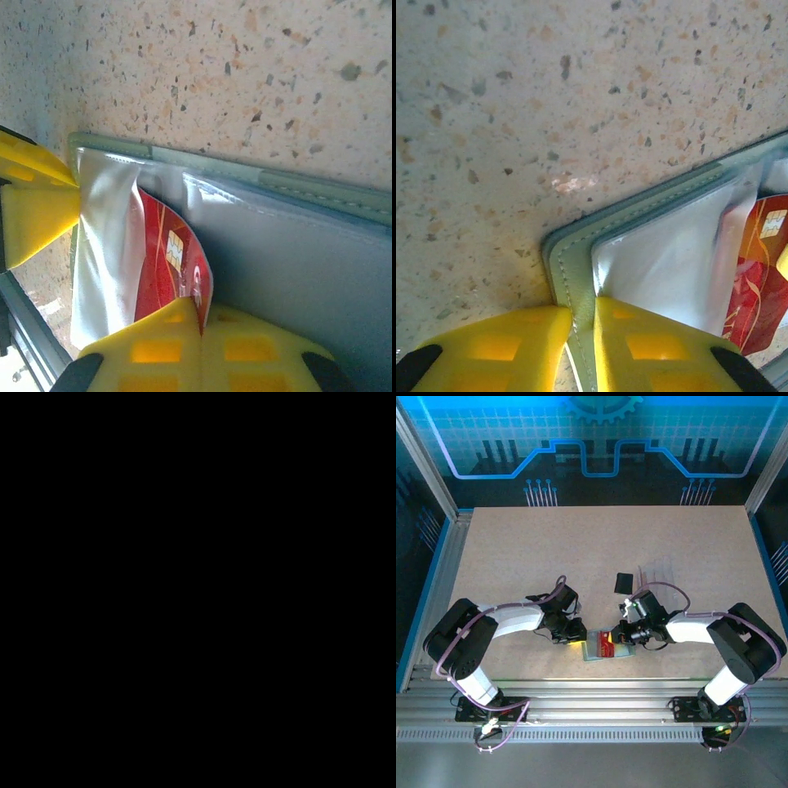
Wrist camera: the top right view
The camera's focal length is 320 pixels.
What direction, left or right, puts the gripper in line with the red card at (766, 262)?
Right.
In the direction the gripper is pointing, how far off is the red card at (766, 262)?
27 mm.
